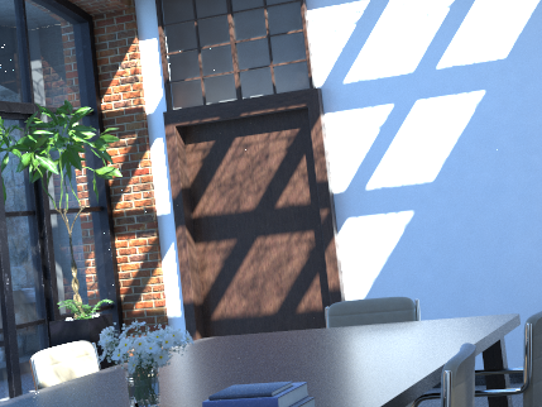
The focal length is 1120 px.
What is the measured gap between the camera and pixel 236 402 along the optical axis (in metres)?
3.29

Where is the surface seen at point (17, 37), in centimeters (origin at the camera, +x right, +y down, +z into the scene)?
(-198, -130, 881)

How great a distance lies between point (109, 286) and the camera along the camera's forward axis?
963 centimetres

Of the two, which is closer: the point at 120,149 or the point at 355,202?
the point at 355,202

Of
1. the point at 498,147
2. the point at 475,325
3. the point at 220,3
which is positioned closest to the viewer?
the point at 475,325

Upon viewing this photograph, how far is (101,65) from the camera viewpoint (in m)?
9.69

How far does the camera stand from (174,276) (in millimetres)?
9533

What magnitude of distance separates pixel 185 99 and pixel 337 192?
1.55m

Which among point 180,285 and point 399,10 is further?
point 180,285

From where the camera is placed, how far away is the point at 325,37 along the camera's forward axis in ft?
29.3

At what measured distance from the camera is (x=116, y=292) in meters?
9.63

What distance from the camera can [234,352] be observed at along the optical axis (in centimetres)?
547

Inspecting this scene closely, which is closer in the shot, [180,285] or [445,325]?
[445,325]

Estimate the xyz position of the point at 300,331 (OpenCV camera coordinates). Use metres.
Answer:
(0.16, 0.69, 6.07)

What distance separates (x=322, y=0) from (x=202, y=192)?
1.91m

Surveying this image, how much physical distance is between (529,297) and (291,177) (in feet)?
7.06

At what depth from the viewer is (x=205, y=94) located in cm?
932

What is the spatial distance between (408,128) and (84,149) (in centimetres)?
251

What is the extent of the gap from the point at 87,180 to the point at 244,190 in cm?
134

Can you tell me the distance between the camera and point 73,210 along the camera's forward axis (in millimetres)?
9229

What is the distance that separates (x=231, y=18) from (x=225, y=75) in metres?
0.47

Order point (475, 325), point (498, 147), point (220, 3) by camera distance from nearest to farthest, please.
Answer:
point (475, 325), point (498, 147), point (220, 3)

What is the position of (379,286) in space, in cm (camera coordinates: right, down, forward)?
(86, 65, 883)
